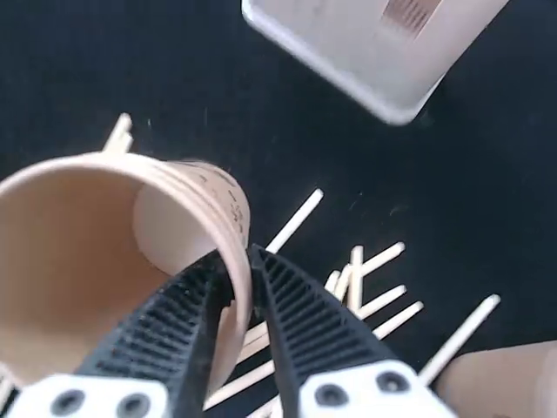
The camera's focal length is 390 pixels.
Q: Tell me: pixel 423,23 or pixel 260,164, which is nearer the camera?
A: pixel 423,23
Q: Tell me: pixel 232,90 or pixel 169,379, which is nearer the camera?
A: pixel 169,379
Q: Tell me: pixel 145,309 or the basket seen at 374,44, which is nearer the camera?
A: pixel 145,309
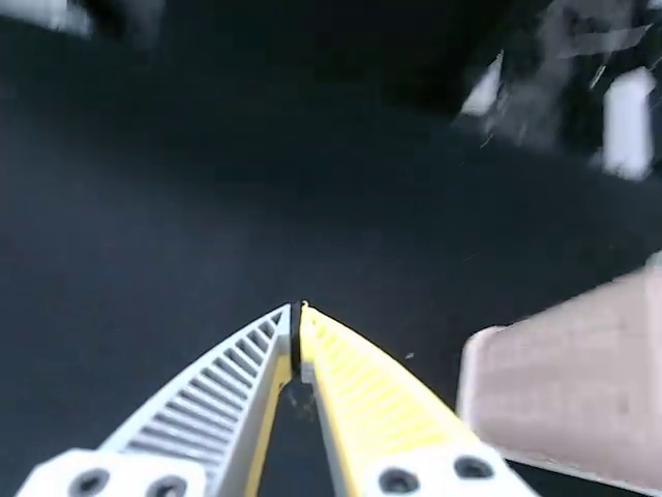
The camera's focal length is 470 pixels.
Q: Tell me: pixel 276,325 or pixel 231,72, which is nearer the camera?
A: pixel 276,325
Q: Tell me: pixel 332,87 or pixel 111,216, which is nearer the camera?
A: pixel 111,216
